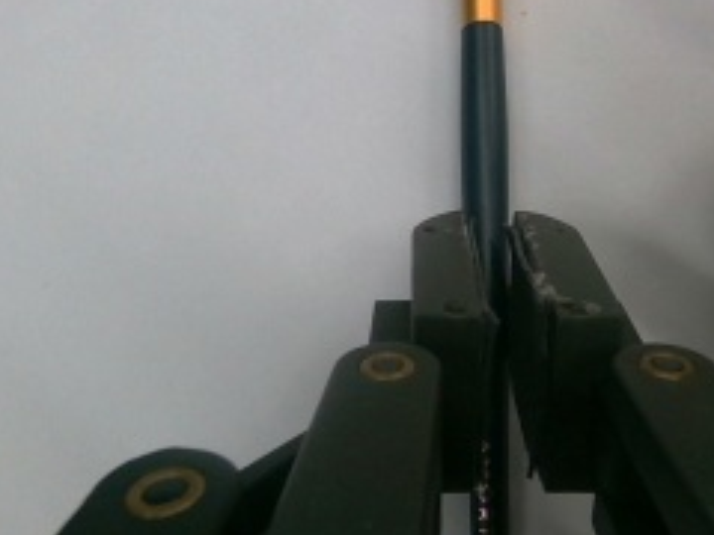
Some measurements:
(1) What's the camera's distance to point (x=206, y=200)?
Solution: 4.9 inches.
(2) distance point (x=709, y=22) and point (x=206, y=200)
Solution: 3.9 inches.
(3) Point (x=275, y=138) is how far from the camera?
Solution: 4.9 inches.
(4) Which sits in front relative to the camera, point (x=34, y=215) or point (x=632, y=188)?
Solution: Point (x=632, y=188).
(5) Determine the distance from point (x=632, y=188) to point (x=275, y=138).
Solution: 2.6 inches.
